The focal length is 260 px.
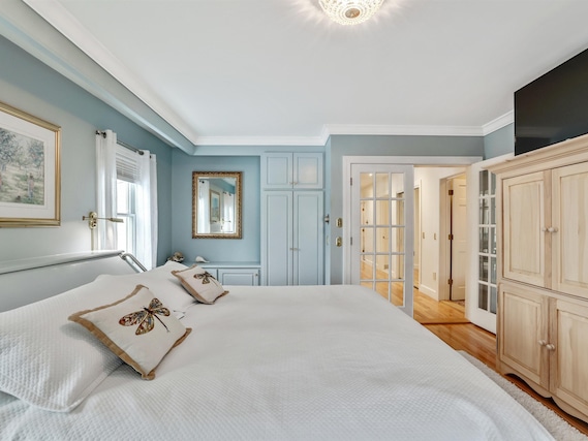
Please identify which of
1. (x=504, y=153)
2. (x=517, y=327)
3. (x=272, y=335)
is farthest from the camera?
(x=504, y=153)

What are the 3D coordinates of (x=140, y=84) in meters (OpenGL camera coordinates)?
(-1.29, 1.14, -2.21)

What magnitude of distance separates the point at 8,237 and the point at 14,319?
88 cm

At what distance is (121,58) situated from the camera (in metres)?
1.89

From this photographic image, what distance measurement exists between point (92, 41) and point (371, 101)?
7.21 ft

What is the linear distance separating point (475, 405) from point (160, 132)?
3.14 m

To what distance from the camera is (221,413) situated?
33.3 inches

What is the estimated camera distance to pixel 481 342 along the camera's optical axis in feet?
9.11

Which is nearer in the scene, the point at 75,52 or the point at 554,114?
the point at 75,52

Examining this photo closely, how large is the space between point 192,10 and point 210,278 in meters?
1.75

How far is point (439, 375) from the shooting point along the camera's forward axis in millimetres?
1005

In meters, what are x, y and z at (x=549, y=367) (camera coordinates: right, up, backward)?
(1.74, -1.00, -1.75)

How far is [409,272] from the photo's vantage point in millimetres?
3205

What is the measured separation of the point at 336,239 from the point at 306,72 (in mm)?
1863

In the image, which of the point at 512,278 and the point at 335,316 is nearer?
the point at 335,316

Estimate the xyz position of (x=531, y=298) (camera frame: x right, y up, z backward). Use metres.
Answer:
(1.73, -0.57, -1.87)

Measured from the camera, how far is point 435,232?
4.47 metres

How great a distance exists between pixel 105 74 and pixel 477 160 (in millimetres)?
3853

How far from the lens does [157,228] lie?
318cm

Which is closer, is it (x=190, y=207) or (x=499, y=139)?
(x=499, y=139)

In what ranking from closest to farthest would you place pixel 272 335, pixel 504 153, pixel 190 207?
pixel 272 335 < pixel 504 153 < pixel 190 207

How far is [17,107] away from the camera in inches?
60.6

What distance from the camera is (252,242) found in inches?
155
